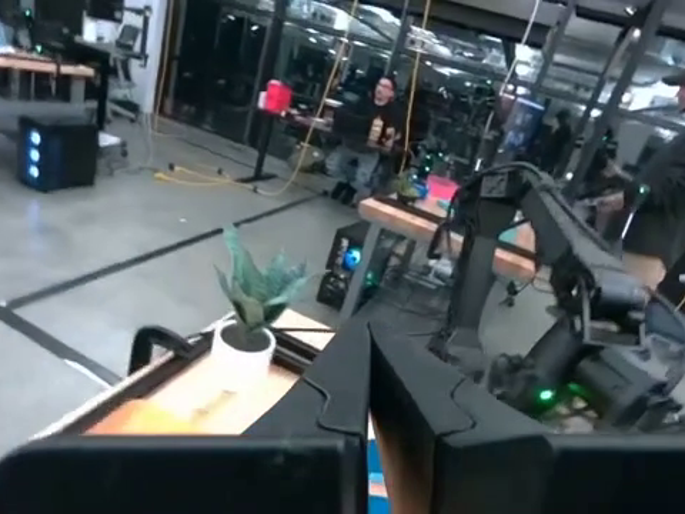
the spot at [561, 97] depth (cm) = 399.0
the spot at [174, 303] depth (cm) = 236.9
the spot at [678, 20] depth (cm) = 364.7
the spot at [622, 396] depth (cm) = 42.8
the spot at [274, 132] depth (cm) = 500.8
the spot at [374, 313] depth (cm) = 259.9
